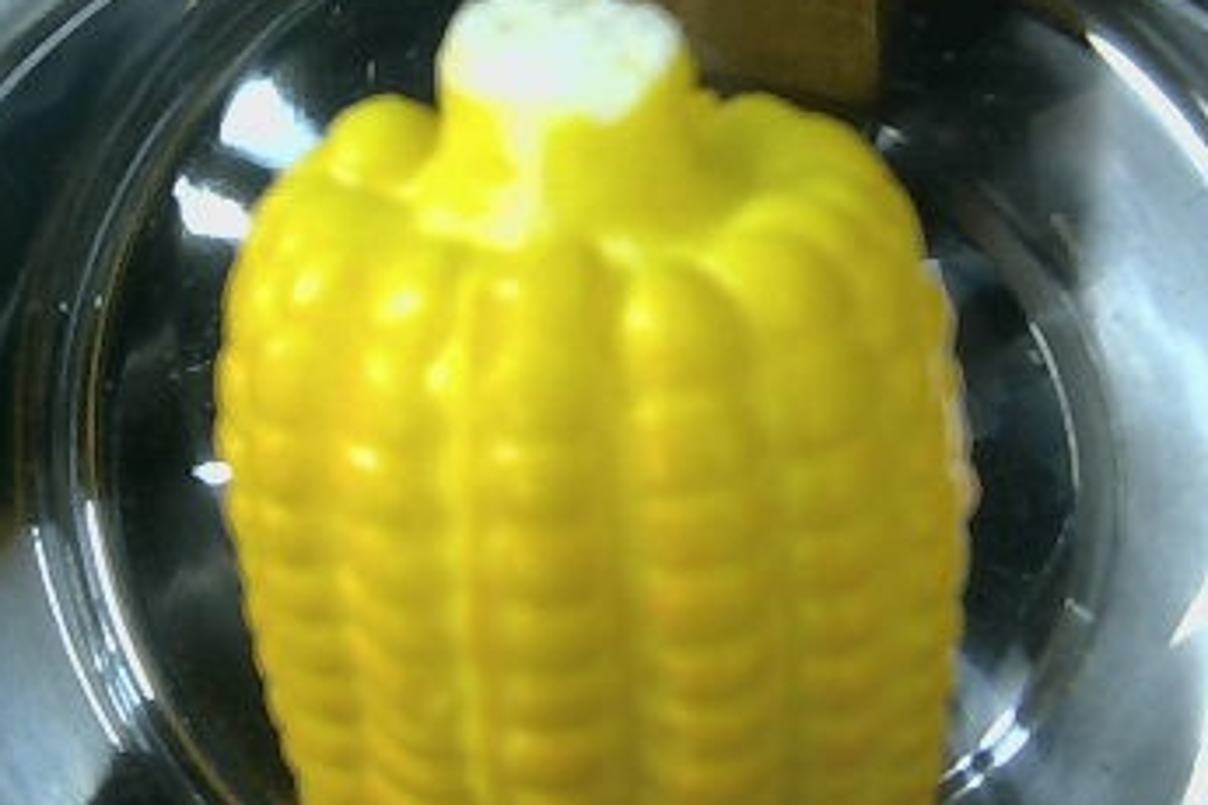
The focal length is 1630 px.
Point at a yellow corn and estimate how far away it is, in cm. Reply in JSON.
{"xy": [589, 390], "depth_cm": 10.0}
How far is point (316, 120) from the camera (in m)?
0.21
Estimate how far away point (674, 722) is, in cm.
10.6
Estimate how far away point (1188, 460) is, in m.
0.22
